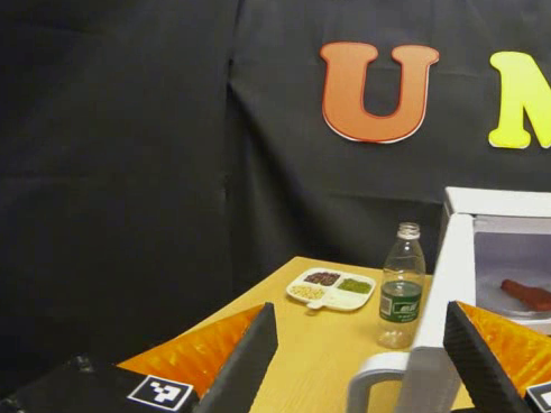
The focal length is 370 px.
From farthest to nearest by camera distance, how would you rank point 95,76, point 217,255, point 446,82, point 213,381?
point 217,255, point 446,82, point 95,76, point 213,381

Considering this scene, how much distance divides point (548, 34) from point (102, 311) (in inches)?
55.37

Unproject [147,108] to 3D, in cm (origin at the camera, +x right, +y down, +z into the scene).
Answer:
(-31.2, -24.2, 78.1)

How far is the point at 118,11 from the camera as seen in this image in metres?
0.657

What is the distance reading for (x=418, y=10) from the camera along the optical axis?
0.773 m

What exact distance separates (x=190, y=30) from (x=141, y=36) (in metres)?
0.142

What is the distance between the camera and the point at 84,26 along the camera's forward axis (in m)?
0.616

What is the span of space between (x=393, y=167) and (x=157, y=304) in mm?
730

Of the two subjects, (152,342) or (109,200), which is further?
(152,342)

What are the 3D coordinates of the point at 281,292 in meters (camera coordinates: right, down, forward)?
(0.004, 0.183, 0.663)

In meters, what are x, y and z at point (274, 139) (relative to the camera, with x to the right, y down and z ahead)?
(-0.006, -0.198, 0.938)

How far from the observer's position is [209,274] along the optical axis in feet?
3.228

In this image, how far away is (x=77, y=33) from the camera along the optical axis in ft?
2.002

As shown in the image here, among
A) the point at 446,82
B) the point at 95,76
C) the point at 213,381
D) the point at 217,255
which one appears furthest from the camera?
the point at 217,255

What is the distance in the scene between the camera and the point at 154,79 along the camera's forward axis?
0.775 m

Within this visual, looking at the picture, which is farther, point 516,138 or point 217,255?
point 217,255

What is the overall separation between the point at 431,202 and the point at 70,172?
849 millimetres

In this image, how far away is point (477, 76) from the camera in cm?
74.2

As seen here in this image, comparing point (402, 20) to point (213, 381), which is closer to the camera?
point (213, 381)

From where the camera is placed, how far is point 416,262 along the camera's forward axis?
452 mm

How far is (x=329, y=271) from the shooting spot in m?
0.736

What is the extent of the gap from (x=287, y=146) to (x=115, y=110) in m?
0.454

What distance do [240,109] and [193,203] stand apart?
31.8cm
